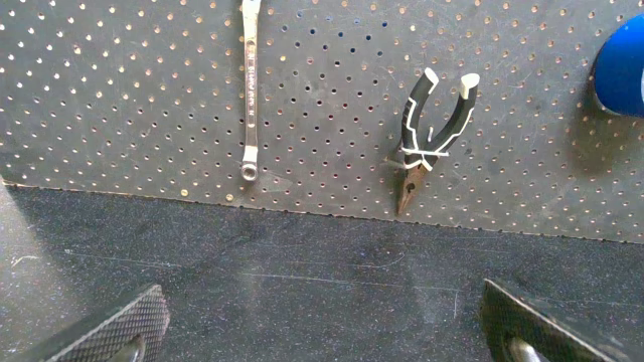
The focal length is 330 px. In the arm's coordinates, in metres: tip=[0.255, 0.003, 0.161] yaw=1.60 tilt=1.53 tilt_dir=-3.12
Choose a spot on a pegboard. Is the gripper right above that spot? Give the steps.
Pegboard: at (122, 69)
Going straight down, the gripper lands: below the image
Error right in the image ≈ -0.203 m
Error up in the image ≈ 0.245 m
Image right, in the arm's axes = (cos(yaw), sin(yaw)) = (cos(1.60), sin(1.60)) = (-0.029, 1.000)
Image up, in the arm's axes = (-sin(yaw), cos(yaw)) = (-1.000, -0.029)
Move = error right × image right + error up × image up = -0.203 × (-0.029, 1.000) + 0.245 × (-1.000, -0.029) = (-0.239, -0.210) m
Target = tip + move = (0.255, 0.003) + (-0.239, -0.210) = (0.016, -0.207) m
Distance to move = √((-0.239)² + (-0.210)²) = 0.318 m
Lined up (within 0.02 m)? 0.318 ≥ 0.02, so no
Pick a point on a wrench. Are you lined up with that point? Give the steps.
Wrench: at (252, 79)
Going straight down, the gripper lands: below the image
Error right in the image ≈ -0.075 m
Error up in the image ≈ 0.239 m
Image right, in the arm's axes = (cos(yaw), sin(yaw)) = (cos(1.60), sin(1.60)) = (-0.029, 1.000)
Image up, in the arm's axes = (-sin(yaw), cos(yaw)) = (-1.000, -0.029)
Move = error right × image right + error up × image up = -0.075 × (-0.029, 1.000) + 0.239 × (-1.000, -0.029) = (-0.237, -0.082) m
Target = tip + move = (0.255, 0.003) + (-0.237, -0.082) = (0.018, -0.079) m
Distance to move = √((-0.237)² + (-0.082)²) = 0.251 m
Lined up (within 0.02 m)? 0.251 ≥ 0.02, so no
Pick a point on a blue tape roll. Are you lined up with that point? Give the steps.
Blue tape roll: at (620, 58)
Going straight down, the gripper lands: below the image
Error right in the image ≈ 0.245 m
Error up in the image ≈ 0.249 m
Image right, in the arm's axes = (cos(yaw), sin(yaw)) = (cos(1.60), sin(1.60)) = (-0.029, 1.000)
Image up, in the arm's axes = (-sin(yaw), cos(yaw)) = (-1.000, -0.029)
Move = error right × image right + error up × image up = 0.245 × (-0.029, 1.000) + 0.249 × (-1.000, -0.029) = (-0.256, 0.238) m
Target = tip + move = (0.255, 0.003) + (-0.256, 0.238) = (-0.001, 0.241) m
Distance to move = √((-0.256)² + 0.238²) = 0.350 m
Lined up (within 0.02 m)? 0.350 ≥ 0.02, so no
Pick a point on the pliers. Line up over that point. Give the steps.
Pliers: at (421, 154)
Going straight down, the gripper lands: below the image
Error right in the image ≈ 0.093 m
Error up in the image ≈ 0.224 m
Image right, in the arm's axes = (cos(yaw), sin(yaw)) = (cos(1.60), sin(1.60)) = (-0.029, 1.000)
Image up, in the arm's axes = (-sin(yaw), cos(yaw)) = (-1.000, -0.029)
Move = error right × image right + error up × image up = 0.093 × (-0.029, 1.000) + 0.224 × (-1.000, -0.029) = (-0.227, 0.087) m
Target = tip + move = (0.255, 0.003) + (-0.227, 0.087) = (0.028, 0.090) m
Distance to move = √((-0.227)² + 0.087²) = 0.243 m
Lined up already (within 0.02 m)? 0.243 ≥ 0.02, so no
